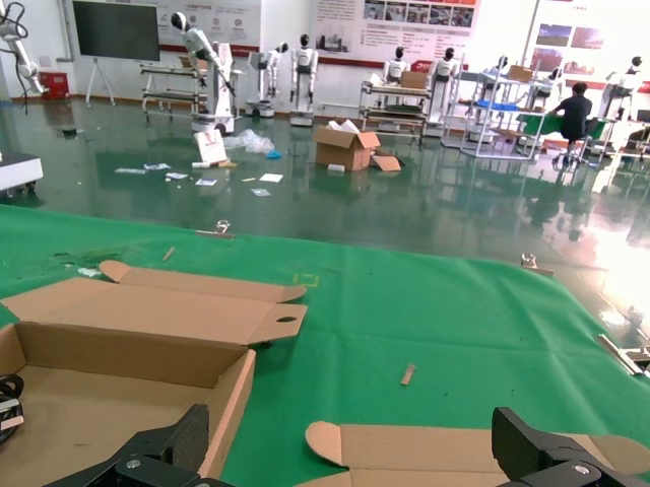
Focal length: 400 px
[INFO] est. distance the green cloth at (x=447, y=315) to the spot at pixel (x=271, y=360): 26 centimeters
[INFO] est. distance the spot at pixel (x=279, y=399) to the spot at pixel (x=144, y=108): 651 centimeters
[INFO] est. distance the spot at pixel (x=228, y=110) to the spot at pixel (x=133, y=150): 150 centimeters
